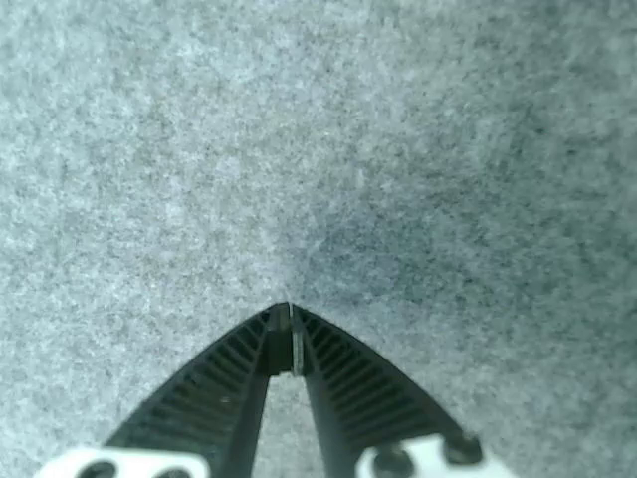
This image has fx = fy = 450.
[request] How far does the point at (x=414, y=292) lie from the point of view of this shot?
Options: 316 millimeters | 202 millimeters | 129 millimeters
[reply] 129 millimeters
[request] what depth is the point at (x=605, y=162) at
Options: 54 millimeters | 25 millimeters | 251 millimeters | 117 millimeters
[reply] 117 millimeters
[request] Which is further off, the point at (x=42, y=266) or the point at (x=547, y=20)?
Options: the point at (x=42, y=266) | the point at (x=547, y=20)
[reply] the point at (x=42, y=266)
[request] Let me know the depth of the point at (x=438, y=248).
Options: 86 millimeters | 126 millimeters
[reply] 126 millimeters
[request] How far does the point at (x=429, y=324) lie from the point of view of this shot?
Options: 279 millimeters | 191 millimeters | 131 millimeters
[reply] 131 millimeters
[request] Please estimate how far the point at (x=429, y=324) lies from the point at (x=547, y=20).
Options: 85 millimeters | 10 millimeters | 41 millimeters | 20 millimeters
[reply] 85 millimeters
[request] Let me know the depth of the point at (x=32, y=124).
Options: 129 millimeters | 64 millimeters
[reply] 129 millimeters
